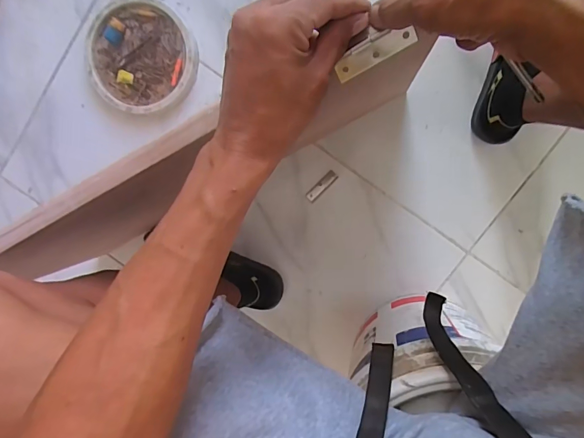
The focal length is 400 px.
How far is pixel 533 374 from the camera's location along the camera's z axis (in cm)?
29.9

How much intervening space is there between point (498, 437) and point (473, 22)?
0.286m

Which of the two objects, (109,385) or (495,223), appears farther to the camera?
(495,223)

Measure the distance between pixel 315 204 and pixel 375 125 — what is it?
16.9 cm

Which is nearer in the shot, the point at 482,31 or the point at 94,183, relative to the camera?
the point at 482,31

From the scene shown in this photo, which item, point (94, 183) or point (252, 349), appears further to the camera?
point (252, 349)

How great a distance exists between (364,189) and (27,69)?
2.169ft

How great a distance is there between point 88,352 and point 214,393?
0.123m

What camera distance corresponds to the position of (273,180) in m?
0.694

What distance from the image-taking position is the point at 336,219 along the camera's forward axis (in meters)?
0.694

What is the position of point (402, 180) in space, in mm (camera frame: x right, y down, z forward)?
(191, -66, 664)

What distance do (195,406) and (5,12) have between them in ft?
2.744

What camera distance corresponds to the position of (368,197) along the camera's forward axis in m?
0.678

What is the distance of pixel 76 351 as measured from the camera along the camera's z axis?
227mm

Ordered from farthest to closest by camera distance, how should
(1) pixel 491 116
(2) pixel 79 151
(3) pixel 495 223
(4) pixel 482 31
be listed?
(2) pixel 79 151 → (3) pixel 495 223 → (1) pixel 491 116 → (4) pixel 482 31

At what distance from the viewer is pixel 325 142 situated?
0.674 metres

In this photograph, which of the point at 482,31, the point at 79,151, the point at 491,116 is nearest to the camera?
the point at 482,31

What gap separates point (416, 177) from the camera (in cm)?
66.1

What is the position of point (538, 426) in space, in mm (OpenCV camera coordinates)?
(187, 157, 286)

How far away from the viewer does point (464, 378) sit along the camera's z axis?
0.342 metres

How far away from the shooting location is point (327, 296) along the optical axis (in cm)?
70.8

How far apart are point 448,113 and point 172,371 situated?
57.2 cm

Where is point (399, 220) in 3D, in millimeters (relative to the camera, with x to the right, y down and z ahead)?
(186, 3, 669)
